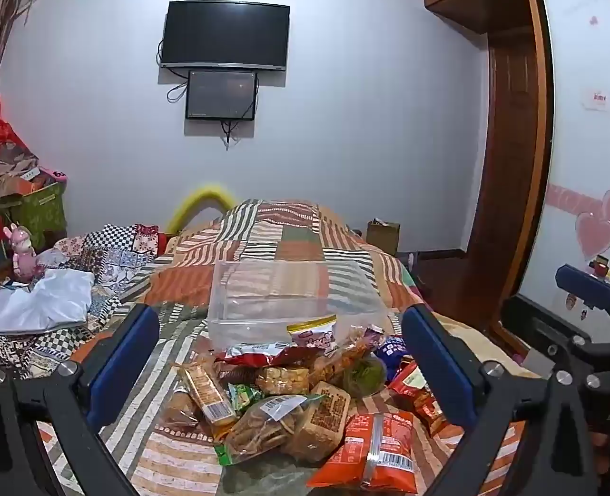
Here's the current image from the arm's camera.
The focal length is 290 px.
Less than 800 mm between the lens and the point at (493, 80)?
No
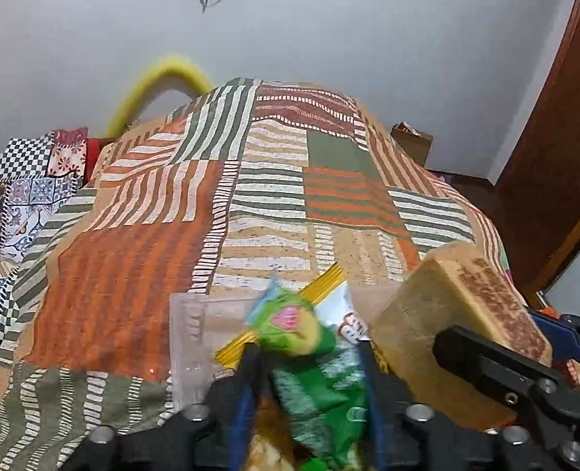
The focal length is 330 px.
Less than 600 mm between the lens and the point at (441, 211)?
Yes
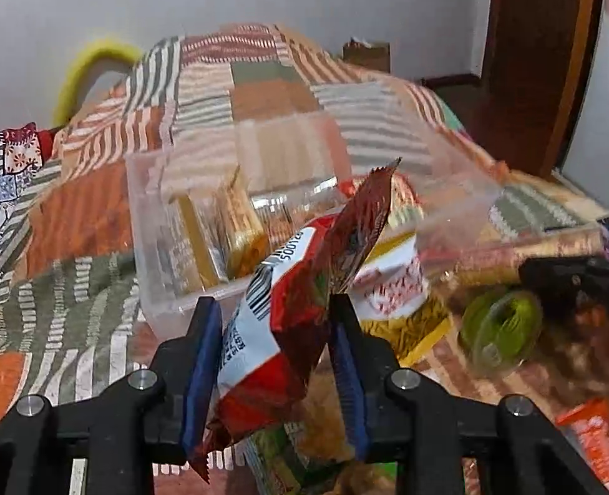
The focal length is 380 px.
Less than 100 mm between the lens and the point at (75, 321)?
No
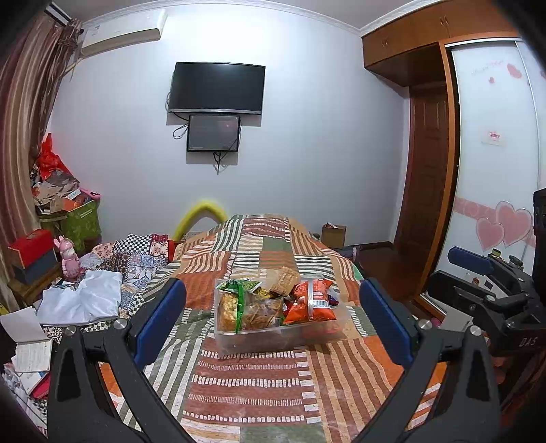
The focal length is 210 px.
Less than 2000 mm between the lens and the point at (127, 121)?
Yes
